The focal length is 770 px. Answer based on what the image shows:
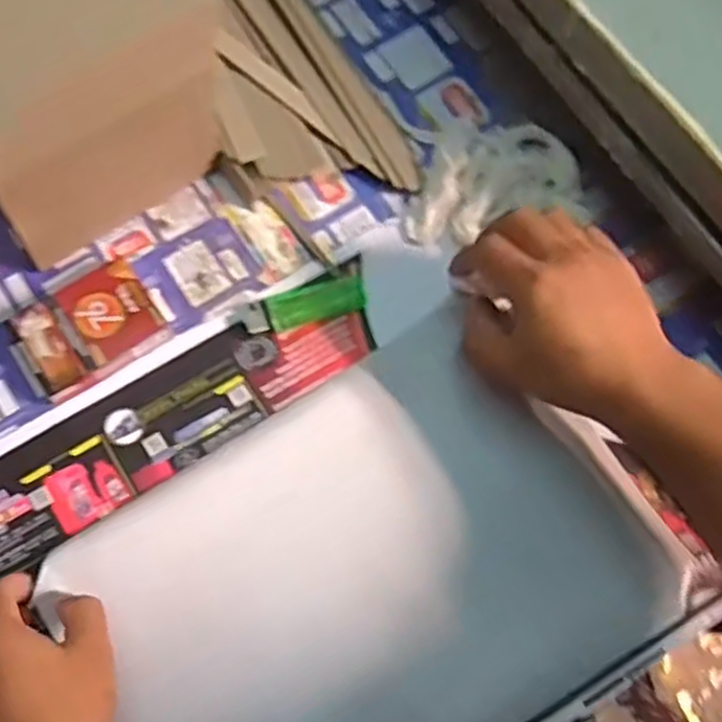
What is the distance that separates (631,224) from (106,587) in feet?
1.391

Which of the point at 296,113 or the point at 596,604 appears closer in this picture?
the point at 596,604

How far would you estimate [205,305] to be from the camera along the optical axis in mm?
521

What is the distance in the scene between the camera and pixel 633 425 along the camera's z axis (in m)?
0.417

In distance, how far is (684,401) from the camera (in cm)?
40.5

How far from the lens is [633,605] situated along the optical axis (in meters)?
0.461

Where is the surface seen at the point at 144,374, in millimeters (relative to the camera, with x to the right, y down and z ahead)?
(-142, 9, 496)

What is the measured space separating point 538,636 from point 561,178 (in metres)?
0.308

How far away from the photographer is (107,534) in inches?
17.62

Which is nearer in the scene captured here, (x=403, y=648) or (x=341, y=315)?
(x=403, y=648)

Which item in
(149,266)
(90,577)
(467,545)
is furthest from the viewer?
(149,266)

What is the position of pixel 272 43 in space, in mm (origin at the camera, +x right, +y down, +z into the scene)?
(-65, -225, 582)

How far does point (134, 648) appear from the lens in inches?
16.54

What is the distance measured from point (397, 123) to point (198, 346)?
0.714 ft

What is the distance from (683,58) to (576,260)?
5.78 inches

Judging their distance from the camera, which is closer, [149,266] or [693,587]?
[693,587]

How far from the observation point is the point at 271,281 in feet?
1.736

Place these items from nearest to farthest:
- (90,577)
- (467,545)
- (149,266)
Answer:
(90,577)
(467,545)
(149,266)

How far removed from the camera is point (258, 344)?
0.510m

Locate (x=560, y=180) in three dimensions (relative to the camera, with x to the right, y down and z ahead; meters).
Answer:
(0.134, -0.120, 0.559)

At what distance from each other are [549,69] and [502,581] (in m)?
0.326

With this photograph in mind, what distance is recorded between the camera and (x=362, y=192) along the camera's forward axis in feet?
1.833

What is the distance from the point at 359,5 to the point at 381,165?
147 millimetres
